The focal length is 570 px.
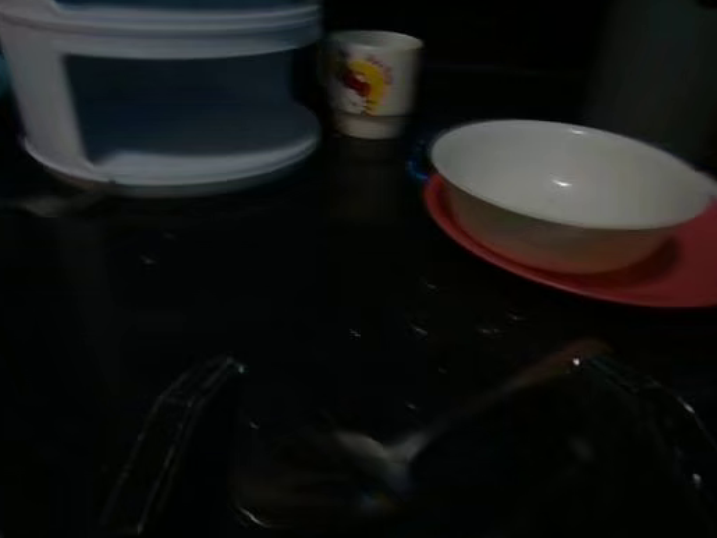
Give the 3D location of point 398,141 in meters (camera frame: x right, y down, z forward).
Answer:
(0.036, -0.115, 0.516)

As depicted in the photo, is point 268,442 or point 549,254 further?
point 549,254

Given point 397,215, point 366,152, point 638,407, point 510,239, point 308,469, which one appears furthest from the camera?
point 366,152

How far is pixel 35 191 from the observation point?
39.2cm

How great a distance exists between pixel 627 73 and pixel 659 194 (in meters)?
0.16

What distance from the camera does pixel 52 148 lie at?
0.39 metres

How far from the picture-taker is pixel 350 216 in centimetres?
39.0

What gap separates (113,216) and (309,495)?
0.815 feet

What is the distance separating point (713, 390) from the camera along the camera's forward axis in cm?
26.6

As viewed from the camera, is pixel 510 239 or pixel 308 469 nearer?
pixel 308 469

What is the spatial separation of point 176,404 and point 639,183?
1.170 ft

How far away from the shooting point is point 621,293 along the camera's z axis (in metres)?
0.31

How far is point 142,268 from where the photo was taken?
32.4 cm

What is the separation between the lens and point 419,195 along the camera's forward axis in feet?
1.39

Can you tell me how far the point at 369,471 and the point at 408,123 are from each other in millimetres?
405

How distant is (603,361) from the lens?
0.321ft

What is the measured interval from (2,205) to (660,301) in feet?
1.33

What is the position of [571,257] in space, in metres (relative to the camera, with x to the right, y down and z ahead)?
(0.117, -0.006, 0.310)

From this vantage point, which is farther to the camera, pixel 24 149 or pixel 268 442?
pixel 24 149

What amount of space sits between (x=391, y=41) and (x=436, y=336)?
1.098ft

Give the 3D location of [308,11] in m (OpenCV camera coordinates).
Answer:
(-0.035, -0.179, 0.399)

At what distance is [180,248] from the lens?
34.3 cm

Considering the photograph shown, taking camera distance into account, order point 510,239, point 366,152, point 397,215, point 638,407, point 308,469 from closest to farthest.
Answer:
point 638,407 < point 308,469 < point 510,239 < point 397,215 < point 366,152
